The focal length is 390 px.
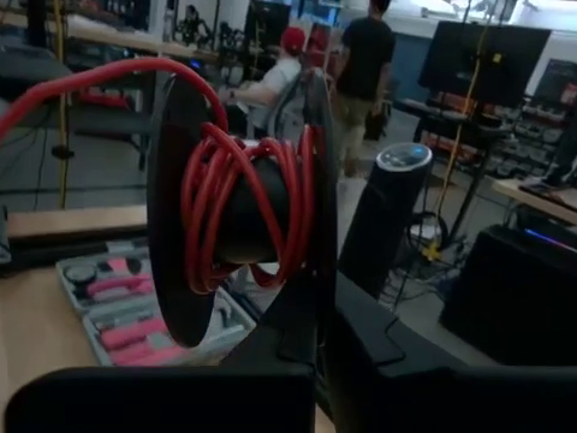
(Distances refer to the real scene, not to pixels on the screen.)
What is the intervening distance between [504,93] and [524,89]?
9.8 centimetres

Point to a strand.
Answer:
[15, 110]

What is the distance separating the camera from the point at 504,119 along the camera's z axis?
2326 mm

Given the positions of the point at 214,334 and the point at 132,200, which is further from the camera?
the point at 132,200

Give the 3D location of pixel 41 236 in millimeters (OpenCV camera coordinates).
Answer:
(-404, 33, 624)

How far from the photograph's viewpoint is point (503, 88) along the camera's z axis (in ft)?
7.184

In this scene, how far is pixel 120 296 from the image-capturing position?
539 mm

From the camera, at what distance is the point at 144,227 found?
2.383 ft

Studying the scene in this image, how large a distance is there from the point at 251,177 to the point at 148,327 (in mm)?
453

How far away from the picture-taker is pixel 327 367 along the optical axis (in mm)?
87

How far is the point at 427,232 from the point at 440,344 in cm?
79.6

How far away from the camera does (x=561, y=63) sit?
4.236 metres

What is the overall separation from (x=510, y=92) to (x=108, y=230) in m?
2.276

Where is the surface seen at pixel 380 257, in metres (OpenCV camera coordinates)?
(0.234, 0.106, 1.003)

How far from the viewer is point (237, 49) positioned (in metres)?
3.749

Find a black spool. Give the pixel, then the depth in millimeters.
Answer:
(241, 181), 109 millimeters

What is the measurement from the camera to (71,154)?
3.840 ft

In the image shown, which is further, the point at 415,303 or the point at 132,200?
the point at 132,200
